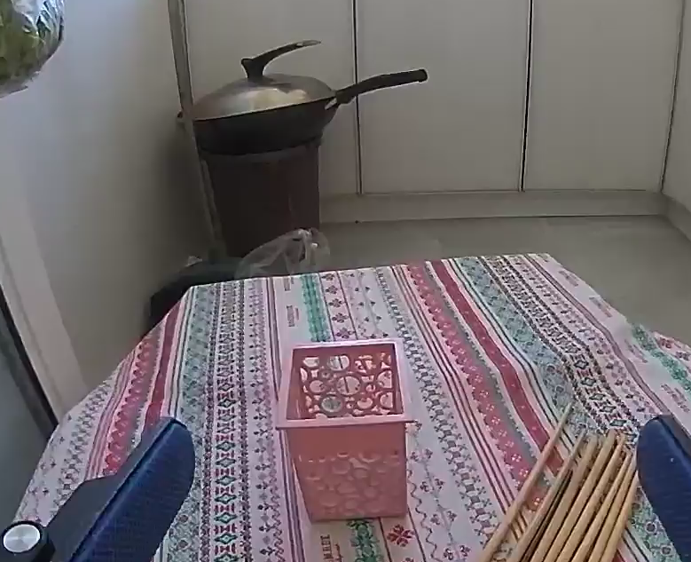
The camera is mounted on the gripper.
(1) Give the 3D distance separating the point at (346, 211) and the point at (213, 325).
Solution: 84.2 cm.
(2) Estimate the distance from the camera to the point at (395, 218).
Solution: 137.3 cm.
(3) If I'm looking through this camera, how far away is the point at (497, 273)?
Solution: 61.0 cm.
(4) Quick one: the point at (319, 440) nearer the lens than the point at (81, 81)? True or false?
Solution: True.
(5) Is the point at (593, 458) further back in the scene than the point at (346, 211)? True or false?
Solution: False.
(6) At what distance from the camera does the point at (213, 325) appear?
Solution: 56.7 cm.
(7) how far apart the point at (395, 218) and the point at (593, 458)
Solution: 105.1 cm.
